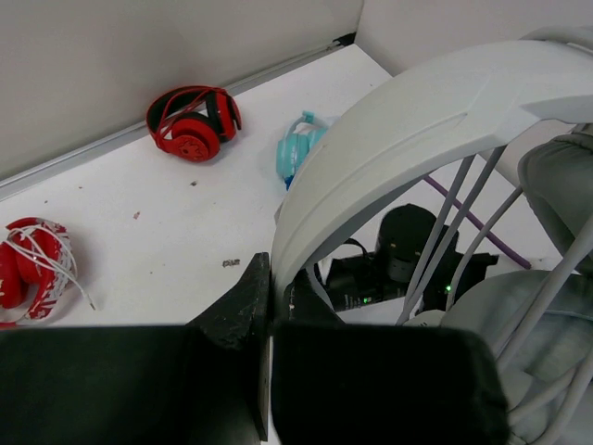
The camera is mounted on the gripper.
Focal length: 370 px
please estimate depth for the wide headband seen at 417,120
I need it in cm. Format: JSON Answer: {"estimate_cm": 8.8}
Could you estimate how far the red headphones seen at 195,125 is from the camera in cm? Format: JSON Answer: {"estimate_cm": 61.2}
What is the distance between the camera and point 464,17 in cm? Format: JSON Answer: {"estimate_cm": 65.7}
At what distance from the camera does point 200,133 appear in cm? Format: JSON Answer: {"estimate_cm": 61.5}
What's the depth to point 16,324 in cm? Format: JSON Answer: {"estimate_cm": 47.3}
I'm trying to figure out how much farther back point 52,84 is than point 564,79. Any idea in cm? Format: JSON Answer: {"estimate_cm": 48.0}
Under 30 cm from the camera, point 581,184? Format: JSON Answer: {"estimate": true}
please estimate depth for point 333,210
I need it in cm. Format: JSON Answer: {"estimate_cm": 9.6}
